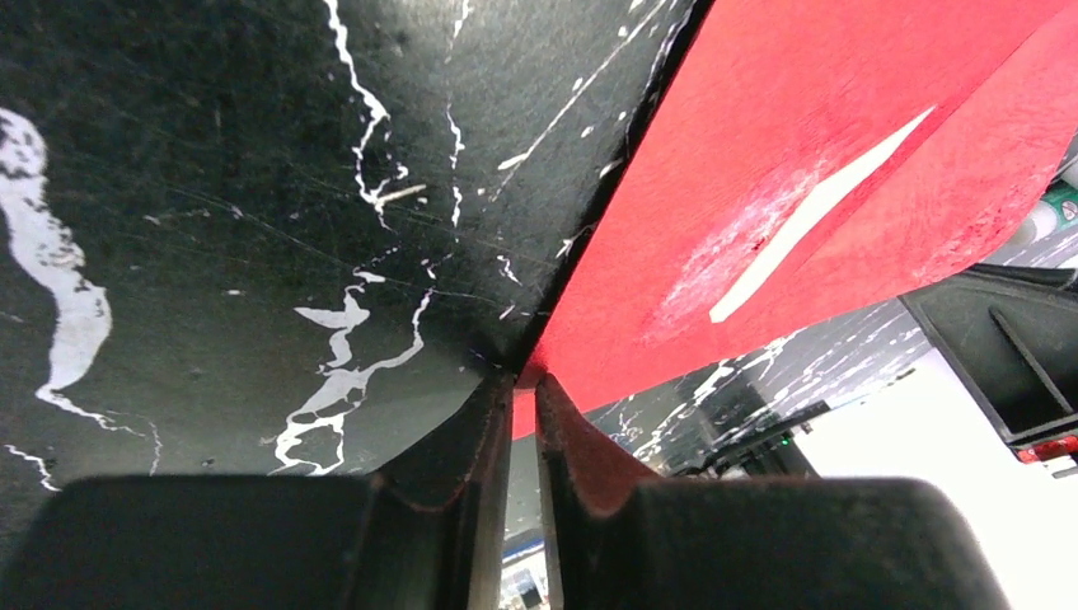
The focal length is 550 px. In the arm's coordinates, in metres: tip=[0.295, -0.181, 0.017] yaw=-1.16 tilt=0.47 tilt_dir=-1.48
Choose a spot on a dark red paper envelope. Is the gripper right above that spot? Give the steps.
Dark red paper envelope: at (866, 121)
Going straight down, the gripper lands at: (520, 375)
Offset right in the picture ~ 0.086 m
Offset up in the picture ~ 0.056 m
Picture right, in the arm's axes = (cos(yaw), sin(yaw)) = (cos(-1.16), sin(-1.16)) = (0.399, -0.917)
Picture up, in the arm's axes = (-sin(yaw), cos(yaw)) = (0.917, 0.399)
Move = offset right * picture right + offset up * picture up = 0.086 * (0.399, -0.917) + 0.056 * (0.917, 0.399) = (0.086, -0.057) m
New position = tip + move = (0.295, -0.181) + (0.086, -0.057) = (0.381, -0.238) m
Length of the move = sqrt(0.086**2 + (-0.057)**2) = 0.103 m
Lined up (within 0.02 m)? 0.103 >= 0.02, so no
